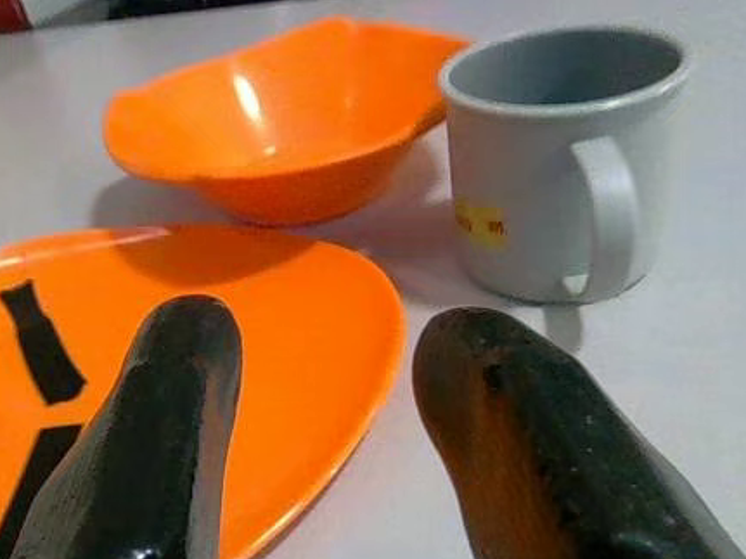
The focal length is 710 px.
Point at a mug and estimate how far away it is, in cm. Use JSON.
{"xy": [561, 180], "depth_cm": 22.3}
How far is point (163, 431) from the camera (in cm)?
6.7
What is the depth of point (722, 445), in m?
0.192
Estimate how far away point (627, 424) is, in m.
0.070
